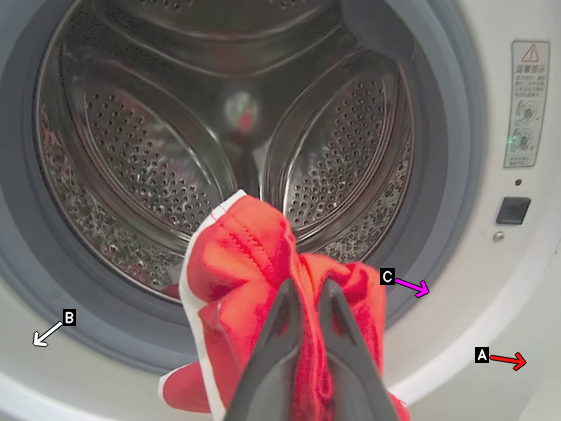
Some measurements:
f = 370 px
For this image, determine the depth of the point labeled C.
0.277 metres.

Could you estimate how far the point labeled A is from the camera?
0.275 metres.

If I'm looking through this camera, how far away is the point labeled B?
0.254 metres.

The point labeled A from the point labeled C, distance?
0.105 metres.

